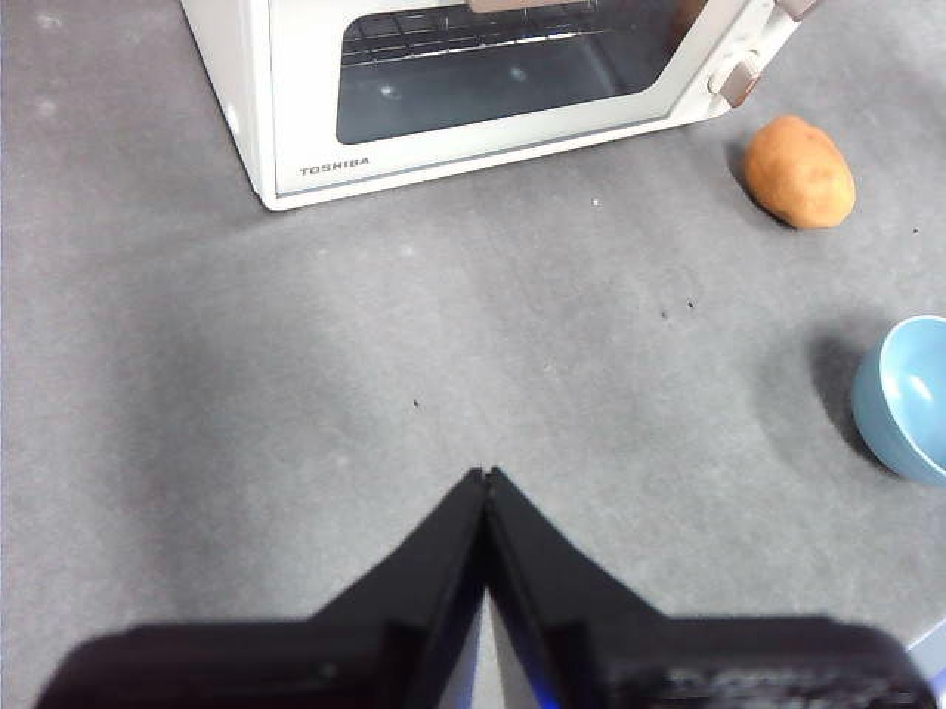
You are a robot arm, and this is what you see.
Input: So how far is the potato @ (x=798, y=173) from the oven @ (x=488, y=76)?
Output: 24cm
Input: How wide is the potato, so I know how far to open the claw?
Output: 10cm
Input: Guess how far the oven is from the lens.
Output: 49cm
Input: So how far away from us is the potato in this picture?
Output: 51cm
